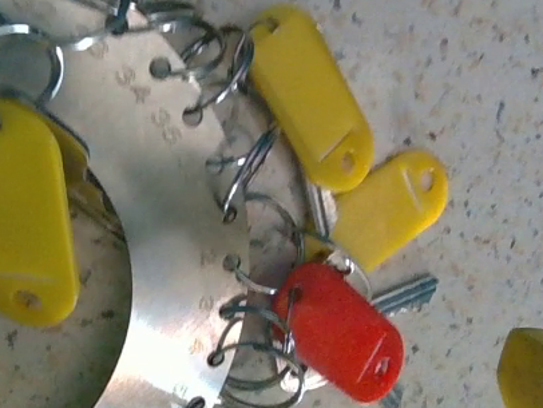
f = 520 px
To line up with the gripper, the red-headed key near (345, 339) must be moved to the left in this image.
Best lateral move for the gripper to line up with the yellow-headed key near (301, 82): right.
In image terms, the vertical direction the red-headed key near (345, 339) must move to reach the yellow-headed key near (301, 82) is up.
